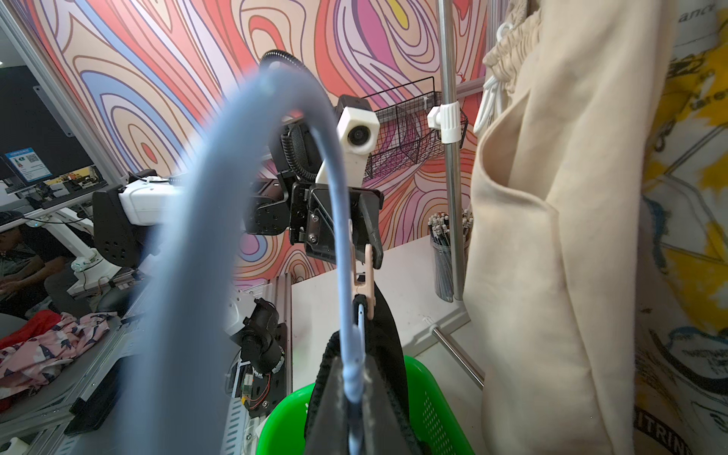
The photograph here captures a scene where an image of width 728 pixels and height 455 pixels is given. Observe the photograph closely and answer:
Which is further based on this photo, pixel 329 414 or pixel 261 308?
pixel 261 308

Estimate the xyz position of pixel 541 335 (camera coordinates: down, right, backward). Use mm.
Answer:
(55, 103, -138)

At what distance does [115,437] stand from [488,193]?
0.78 meters

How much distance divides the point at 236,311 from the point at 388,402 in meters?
0.47

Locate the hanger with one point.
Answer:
(339, 221)

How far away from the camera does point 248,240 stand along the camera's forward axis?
2.531 feet

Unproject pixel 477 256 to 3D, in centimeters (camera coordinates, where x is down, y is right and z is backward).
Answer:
(1.8, 8.3, -16.7)

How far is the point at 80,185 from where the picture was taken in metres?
0.70

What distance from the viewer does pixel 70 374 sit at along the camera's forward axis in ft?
2.48

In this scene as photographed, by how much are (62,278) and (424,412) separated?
1452 mm

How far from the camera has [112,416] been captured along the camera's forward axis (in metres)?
0.55

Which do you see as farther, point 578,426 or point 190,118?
point 190,118

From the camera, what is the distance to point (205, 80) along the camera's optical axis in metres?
0.59

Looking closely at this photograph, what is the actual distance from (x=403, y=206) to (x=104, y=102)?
2.614 ft

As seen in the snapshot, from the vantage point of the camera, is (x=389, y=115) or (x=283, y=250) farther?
(x=283, y=250)

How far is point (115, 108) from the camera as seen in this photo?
0.57 meters

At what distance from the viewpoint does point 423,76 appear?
69.6cm

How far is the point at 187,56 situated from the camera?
562 millimetres
